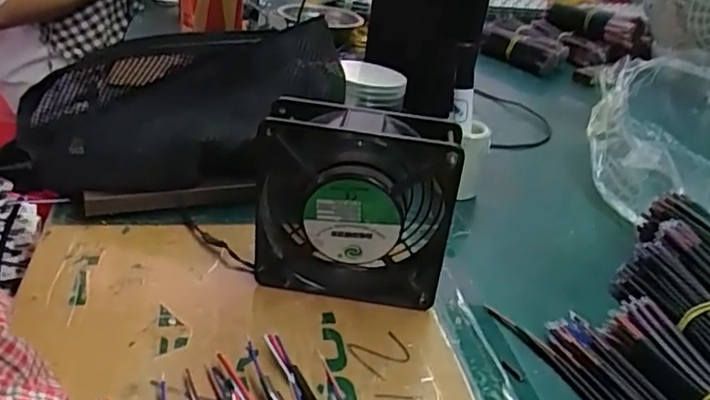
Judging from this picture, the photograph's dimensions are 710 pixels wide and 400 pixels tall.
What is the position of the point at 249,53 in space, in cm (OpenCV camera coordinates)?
(-9.1, -12.6, 52.2)

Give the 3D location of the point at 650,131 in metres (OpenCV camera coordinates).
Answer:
(0.321, -0.075, 0.654)

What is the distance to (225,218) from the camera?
0.472m

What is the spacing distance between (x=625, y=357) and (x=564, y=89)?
1.898 feet

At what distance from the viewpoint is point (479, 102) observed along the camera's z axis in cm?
76.2

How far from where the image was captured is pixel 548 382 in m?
0.357

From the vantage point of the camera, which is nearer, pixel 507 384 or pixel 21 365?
pixel 21 365

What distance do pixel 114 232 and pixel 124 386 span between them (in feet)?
0.485

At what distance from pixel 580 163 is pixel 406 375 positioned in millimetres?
403

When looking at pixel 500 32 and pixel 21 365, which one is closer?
pixel 21 365

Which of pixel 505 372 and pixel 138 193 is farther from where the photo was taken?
pixel 138 193

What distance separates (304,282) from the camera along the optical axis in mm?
400

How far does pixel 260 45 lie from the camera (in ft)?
1.700

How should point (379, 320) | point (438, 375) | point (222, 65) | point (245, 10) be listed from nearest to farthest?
point (438, 375) < point (379, 320) < point (222, 65) < point (245, 10)

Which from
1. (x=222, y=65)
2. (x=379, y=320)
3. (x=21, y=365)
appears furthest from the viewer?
(x=222, y=65)

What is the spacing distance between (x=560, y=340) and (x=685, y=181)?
305 mm

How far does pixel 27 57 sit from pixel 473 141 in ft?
2.860

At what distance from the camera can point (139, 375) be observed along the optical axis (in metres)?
0.328

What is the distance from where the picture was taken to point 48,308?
36.5 cm

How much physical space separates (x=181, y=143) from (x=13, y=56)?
74.6 cm

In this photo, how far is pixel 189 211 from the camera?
0.473m

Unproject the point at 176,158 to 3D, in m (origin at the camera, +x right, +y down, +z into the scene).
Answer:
(-0.135, -0.031, 0.455)

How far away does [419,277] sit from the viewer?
391 mm
